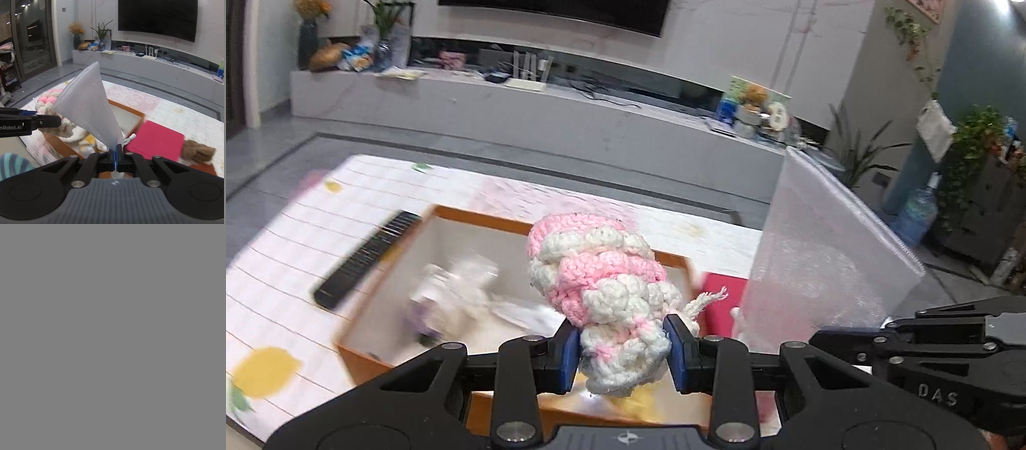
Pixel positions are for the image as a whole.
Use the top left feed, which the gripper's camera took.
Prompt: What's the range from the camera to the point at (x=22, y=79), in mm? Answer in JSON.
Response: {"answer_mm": 2037}

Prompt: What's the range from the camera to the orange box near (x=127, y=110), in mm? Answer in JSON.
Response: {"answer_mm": 403}

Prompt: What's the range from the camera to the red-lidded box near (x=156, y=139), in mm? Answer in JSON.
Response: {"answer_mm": 291}

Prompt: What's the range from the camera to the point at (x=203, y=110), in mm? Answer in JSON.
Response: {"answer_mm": 1240}

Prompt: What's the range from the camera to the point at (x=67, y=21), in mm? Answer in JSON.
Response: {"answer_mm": 2118}

